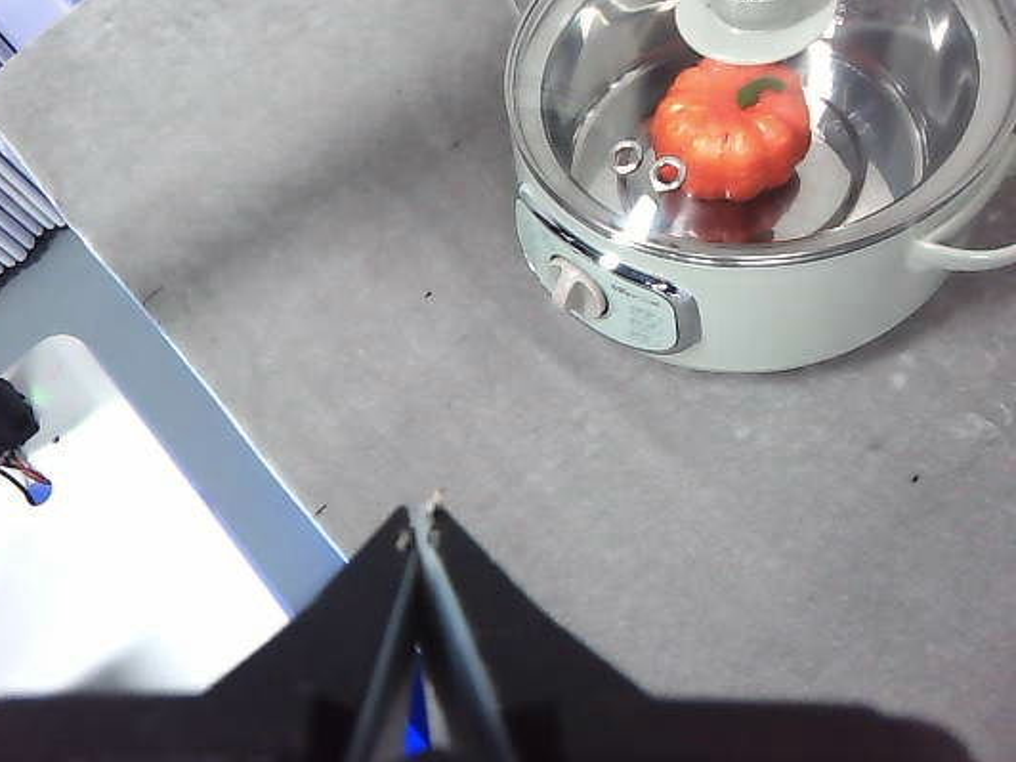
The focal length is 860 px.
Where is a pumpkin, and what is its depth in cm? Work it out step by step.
Location: (728, 127)
Endpoints: (649, 124), (809, 138)
Size in pixels = √((809 − 649)² + (138 − 124)²) = 161 px
Real size ≈ 8.1 cm
Depth = focal length × real size / size in pixels = 860 × 8.1 / 161 = 43.3 cm
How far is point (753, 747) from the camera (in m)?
0.055
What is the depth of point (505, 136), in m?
0.611
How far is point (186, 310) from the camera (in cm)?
61.7
